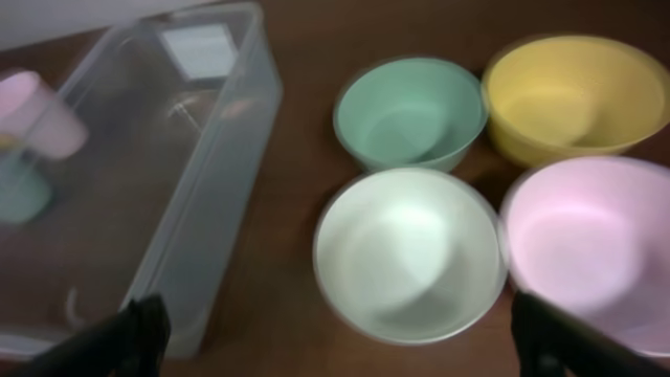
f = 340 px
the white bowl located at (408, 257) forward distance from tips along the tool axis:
14.4 centimeters
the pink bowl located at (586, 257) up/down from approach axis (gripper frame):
down by 6.9 centimeters
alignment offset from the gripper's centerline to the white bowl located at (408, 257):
right by 5.8 centimeters and down by 8.6 centimeters
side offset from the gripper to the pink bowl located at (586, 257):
right by 17.5 centimeters
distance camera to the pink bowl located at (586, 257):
23.1 centimeters
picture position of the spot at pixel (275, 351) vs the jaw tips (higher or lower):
lower
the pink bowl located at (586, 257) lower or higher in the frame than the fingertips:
higher
